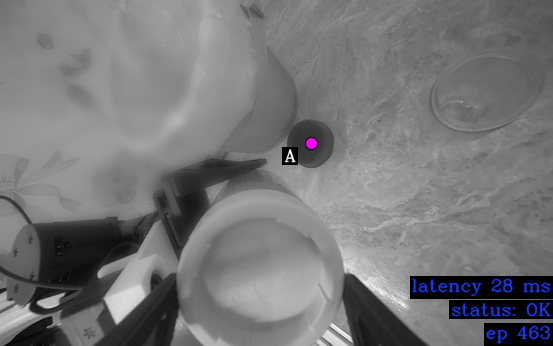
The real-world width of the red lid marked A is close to 72 mm.
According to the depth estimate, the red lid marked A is 298 mm from the camera.
